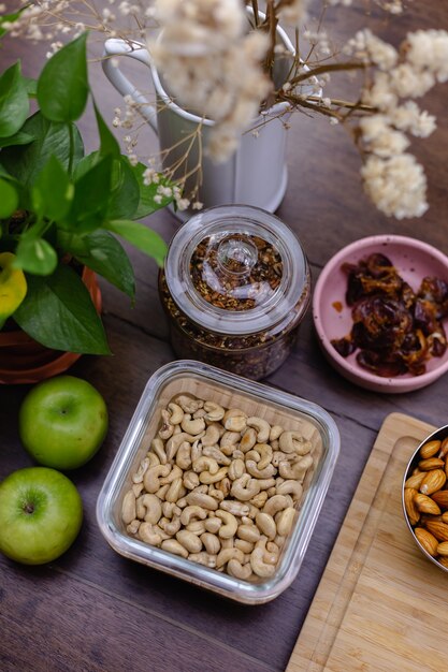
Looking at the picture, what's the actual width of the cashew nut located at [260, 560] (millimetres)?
17 millimetres
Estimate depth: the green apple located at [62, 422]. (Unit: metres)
0.940 metres
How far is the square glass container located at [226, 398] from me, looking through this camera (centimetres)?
98.1 centimetres
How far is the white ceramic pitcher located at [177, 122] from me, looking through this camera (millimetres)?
912 millimetres
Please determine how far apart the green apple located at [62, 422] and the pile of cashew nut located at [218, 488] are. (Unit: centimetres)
12.8 centimetres
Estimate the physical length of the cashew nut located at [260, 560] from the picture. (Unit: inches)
1.1 inches
